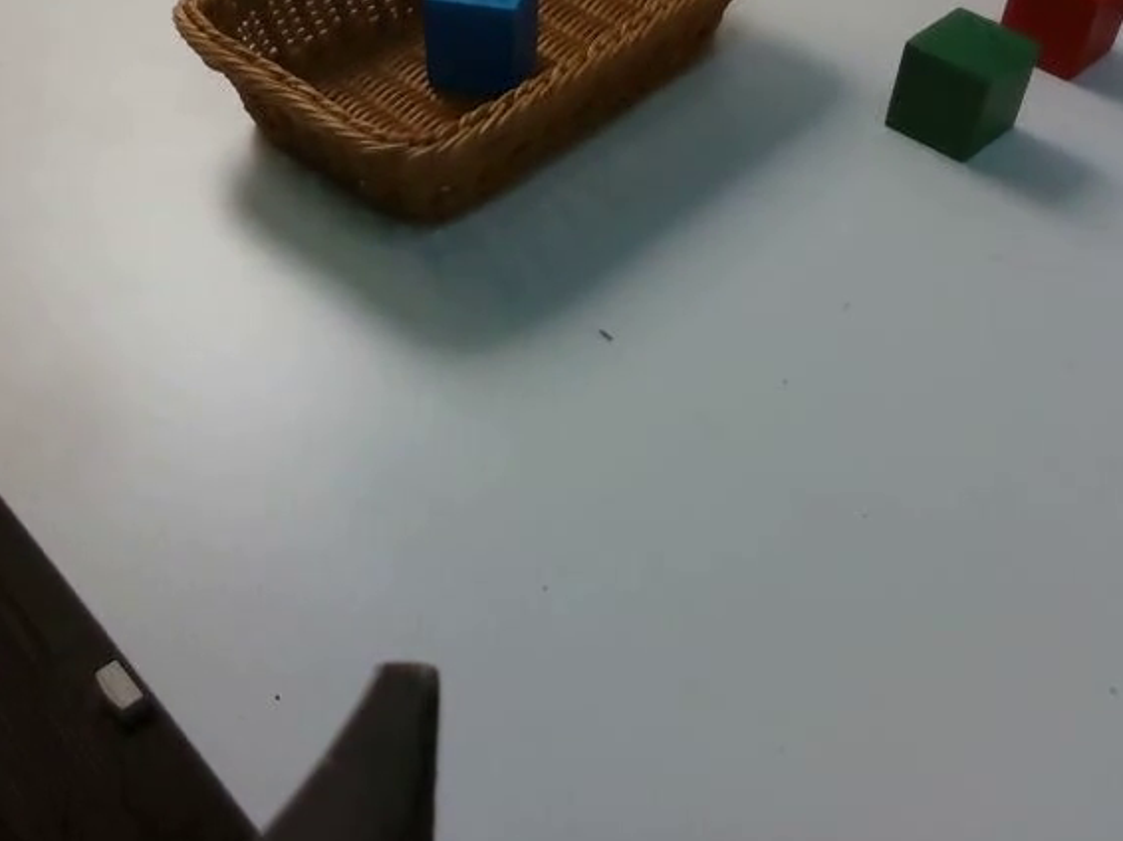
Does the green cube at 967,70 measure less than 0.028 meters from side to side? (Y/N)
N

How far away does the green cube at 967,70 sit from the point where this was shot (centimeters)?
Close to 60.2 centimeters.

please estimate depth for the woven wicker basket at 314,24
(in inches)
Maybe 26.5 inches.

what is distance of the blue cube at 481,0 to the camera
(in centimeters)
The camera is 62.0 centimeters from the blue cube at 481,0.

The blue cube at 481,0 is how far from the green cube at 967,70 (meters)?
approx 0.244 meters

